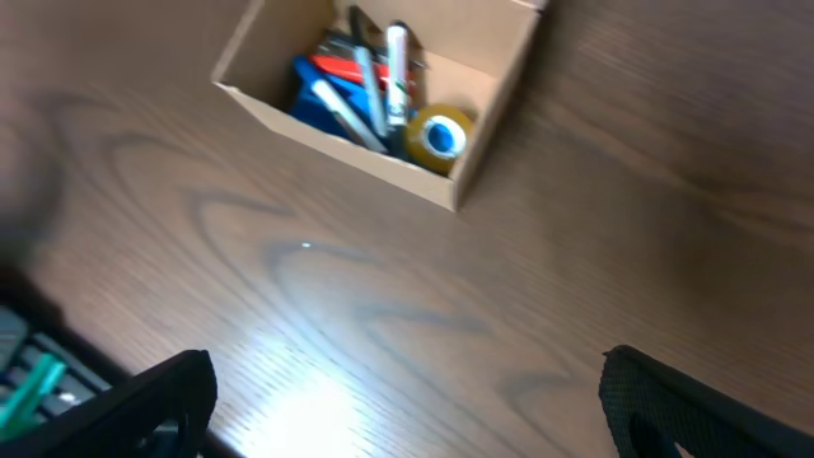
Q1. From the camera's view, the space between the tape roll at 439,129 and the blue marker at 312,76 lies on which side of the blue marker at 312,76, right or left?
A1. right

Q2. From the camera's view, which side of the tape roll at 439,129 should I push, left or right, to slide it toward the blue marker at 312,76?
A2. right

